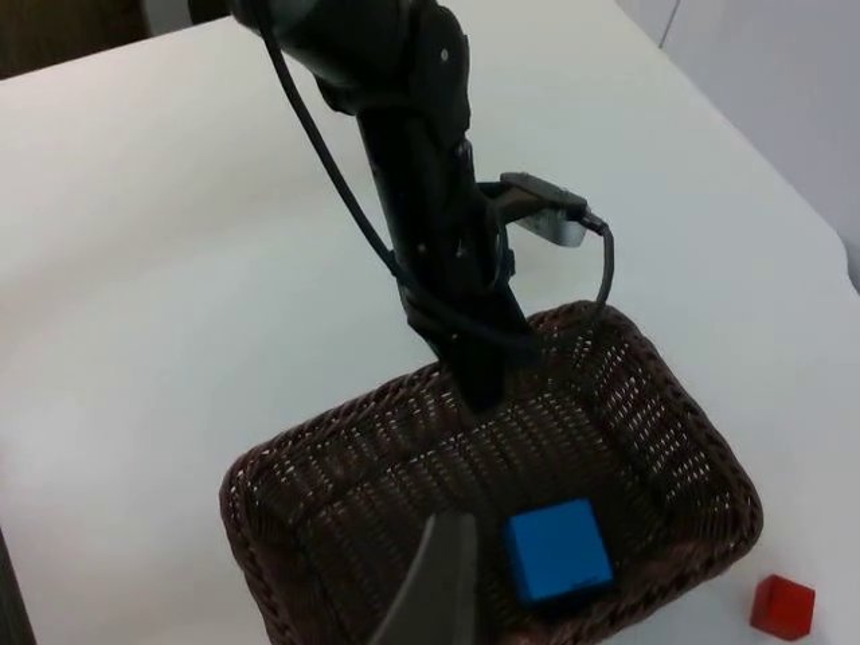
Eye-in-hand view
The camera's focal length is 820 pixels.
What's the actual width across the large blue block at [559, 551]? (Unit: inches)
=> Around 2.4 in, I'd say.
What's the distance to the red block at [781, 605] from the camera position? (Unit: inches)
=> It's about 20.5 in away.
